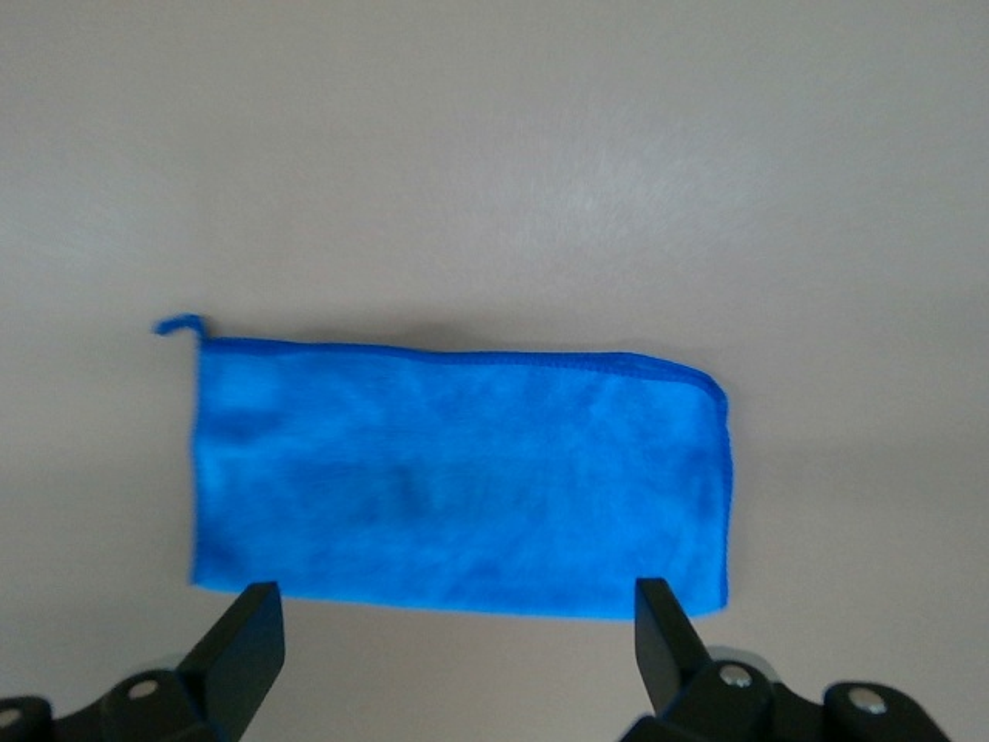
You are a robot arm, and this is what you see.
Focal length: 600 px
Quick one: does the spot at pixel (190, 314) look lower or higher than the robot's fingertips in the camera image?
higher
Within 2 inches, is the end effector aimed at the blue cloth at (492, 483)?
yes
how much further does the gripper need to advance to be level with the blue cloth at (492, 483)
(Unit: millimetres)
roughly 158 millimetres
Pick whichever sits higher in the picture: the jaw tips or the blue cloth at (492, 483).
the blue cloth at (492, 483)
